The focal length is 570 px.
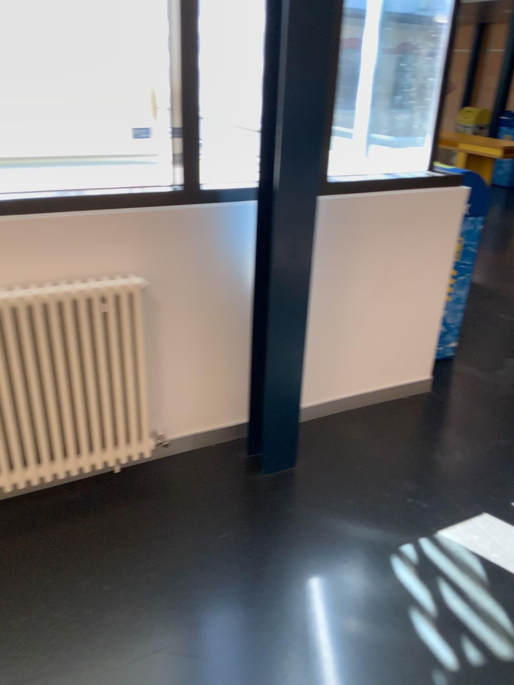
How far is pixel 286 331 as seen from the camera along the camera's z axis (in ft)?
6.96

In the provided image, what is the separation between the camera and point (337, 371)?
276cm

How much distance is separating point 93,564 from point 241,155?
1470 millimetres

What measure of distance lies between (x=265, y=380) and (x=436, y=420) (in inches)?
42.0

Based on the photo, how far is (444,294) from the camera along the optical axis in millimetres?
3275

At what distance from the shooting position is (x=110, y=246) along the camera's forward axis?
1.99 meters

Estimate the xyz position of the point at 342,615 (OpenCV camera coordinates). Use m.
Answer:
(0.27, 0.86, 1.74)

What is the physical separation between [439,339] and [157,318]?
1881 mm

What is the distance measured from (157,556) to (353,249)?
58.5 inches

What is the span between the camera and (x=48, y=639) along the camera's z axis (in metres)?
1.63

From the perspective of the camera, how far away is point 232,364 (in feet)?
7.65

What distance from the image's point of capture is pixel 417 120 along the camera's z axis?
2520 mm

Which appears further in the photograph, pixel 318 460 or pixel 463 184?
pixel 463 184

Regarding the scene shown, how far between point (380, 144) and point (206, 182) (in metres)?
0.86

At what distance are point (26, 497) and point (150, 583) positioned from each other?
0.65 meters

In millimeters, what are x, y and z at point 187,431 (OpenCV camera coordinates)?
(-298, 417, 2471)

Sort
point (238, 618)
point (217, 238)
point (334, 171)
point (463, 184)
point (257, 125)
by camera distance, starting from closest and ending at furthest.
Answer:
point (238, 618), point (257, 125), point (217, 238), point (334, 171), point (463, 184)

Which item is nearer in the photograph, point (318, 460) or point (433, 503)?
point (433, 503)

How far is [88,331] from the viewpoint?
78.6 inches

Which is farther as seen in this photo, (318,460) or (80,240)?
(318,460)

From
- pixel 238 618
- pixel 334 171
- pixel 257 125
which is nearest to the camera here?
pixel 238 618

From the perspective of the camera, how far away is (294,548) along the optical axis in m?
1.98

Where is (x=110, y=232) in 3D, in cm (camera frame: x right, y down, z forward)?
(-51, -36, 197)
